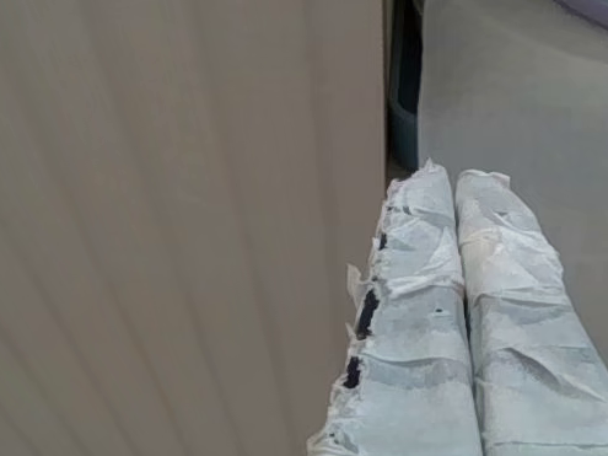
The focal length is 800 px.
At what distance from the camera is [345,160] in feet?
1.205

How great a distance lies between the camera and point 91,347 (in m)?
0.523

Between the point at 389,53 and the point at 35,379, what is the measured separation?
350 millimetres

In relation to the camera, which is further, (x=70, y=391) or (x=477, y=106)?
(x=70, y=391)

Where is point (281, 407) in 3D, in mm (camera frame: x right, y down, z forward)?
(-13, 124, 556)

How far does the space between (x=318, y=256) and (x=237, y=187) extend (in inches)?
2.44

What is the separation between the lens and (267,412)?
56.1 centimetres

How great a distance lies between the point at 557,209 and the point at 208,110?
0.178 meters

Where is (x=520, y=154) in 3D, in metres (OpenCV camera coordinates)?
(0.106, -0.036, 0.383)

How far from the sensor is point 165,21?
1.064 feet

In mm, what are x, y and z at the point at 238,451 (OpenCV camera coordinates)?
(-47, 171, 615)

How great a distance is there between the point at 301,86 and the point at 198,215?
0.103m

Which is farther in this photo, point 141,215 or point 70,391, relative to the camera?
point 70,391

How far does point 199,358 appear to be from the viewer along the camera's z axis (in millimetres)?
515

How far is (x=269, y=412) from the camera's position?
560 millimetres

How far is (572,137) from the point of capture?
0.377m

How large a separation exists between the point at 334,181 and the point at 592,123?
127mm

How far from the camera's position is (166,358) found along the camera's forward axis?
1.706ft

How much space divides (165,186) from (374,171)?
10.3 centimetres

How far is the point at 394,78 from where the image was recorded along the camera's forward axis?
0.390 m
